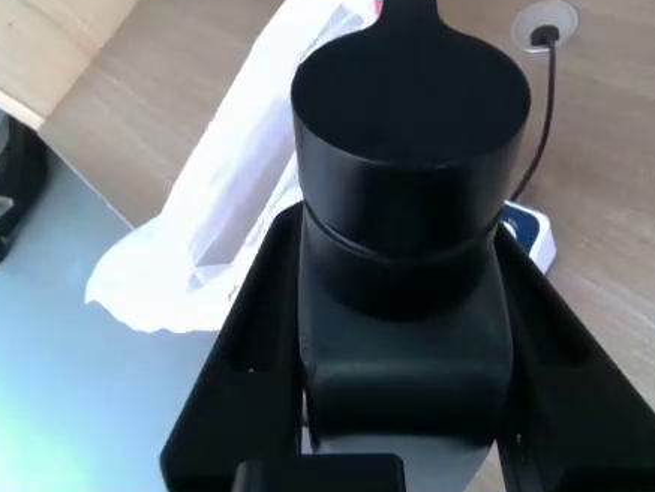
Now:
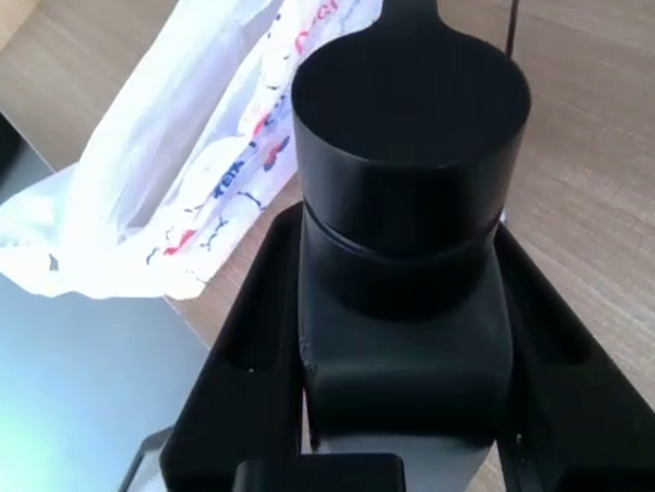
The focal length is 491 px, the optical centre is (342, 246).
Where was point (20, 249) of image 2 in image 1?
[119, 291]
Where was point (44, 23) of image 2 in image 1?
[100, 77]
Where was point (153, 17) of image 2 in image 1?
[209, 72]
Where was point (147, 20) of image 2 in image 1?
[203, 75]
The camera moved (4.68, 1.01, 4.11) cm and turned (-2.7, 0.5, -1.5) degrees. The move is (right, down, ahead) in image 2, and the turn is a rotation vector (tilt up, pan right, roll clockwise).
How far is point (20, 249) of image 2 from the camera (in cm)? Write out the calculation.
In image 1: (119, 291)
Lens distortion: small
Corrected for the turn = (119, 291) rotated by (2.7, -0.5, 1.5) degrees = (114, 262)
Parallax in x = 114 − 20 = 94 px
Pixels from centre = 114 − 342 = -228 px
Depth = (focal length × move right − pixels from centre × move ahead) ÷ parallax = (491 × 4.68 − (-228) × 4.11) ÷ 94 = (2297.88 − (-937.08)) ÷ 94 = 3234.96 ÷ 94 = 34.4 cm
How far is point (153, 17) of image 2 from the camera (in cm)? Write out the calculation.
In image 1: (209, 72)
Lens distortion: small
Corrected for the turn = (209, 72) rotated by (2.7, -0.5, 1.5) degrees = (207, 41)
Parallax in x = 207 − 153 = 54 px
Pixels from centre = 207 − 342 = -135 px
Depth = (focal length × move right − pixels from centre × move ahead) ÷ parallax = (491 × 4.68 − (-135) × 4.11) ÷ 54 = (2297.88 − (-554.85)) ÷ 54 = 2852.73 ÷ 54 = 52.8 cm
